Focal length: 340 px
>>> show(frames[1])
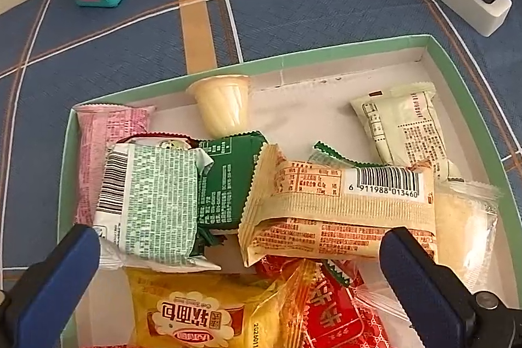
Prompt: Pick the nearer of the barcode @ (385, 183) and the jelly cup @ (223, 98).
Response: the barcode

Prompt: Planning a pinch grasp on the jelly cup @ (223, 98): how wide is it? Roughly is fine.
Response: ~35 mm

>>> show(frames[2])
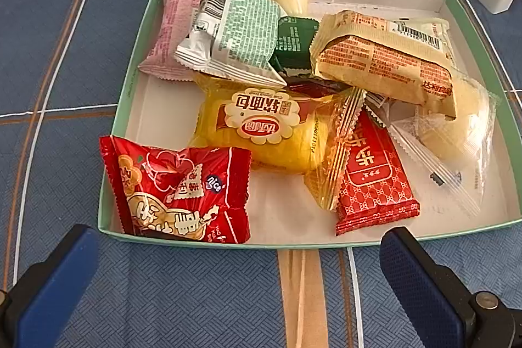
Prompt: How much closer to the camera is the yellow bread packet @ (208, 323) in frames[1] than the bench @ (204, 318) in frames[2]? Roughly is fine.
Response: 41 mm

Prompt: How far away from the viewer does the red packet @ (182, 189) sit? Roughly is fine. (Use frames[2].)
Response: ~167 mm

